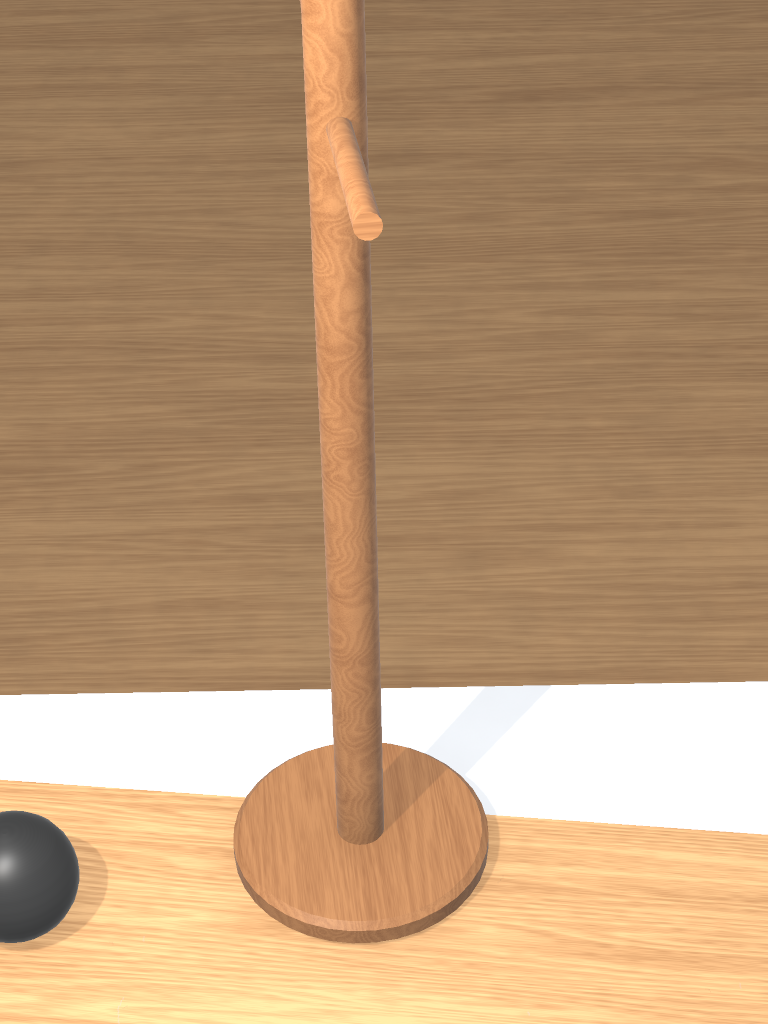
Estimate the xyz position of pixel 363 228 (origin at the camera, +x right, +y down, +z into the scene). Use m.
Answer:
(-0.006, -0.086, 0.627)

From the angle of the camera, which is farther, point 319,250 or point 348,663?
point 348,663

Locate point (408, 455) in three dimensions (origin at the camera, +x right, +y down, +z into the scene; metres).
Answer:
(0.030, -0.069, 2.527)

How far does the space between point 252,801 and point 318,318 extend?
0.282m

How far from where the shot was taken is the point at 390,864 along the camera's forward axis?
0.921 meters

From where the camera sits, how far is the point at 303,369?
267.7 centimetres

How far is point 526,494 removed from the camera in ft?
8.080

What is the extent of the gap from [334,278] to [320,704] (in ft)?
1.092

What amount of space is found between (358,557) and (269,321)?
1.965m

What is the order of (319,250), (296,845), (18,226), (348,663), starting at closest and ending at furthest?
(319,250) < (348,663) < (296,845) < (18,226)

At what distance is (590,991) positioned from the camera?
0.881 m

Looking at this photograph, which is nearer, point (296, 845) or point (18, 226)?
point (296, 845)

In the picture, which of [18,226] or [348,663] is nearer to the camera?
[348,663]

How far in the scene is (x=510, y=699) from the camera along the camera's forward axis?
102.6 centimetres

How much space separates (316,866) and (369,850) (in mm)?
25

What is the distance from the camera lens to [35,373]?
2.680 meters

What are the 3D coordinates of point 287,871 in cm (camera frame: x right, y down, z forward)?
(-4.3, 15.9, 91.8)

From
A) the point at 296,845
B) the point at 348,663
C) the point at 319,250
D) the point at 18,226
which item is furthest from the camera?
the point at 18,226

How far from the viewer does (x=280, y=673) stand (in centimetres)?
222.4

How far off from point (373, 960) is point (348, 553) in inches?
7.54

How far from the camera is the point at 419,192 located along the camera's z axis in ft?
9.945

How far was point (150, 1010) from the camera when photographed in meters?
0.877

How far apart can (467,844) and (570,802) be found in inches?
2.61
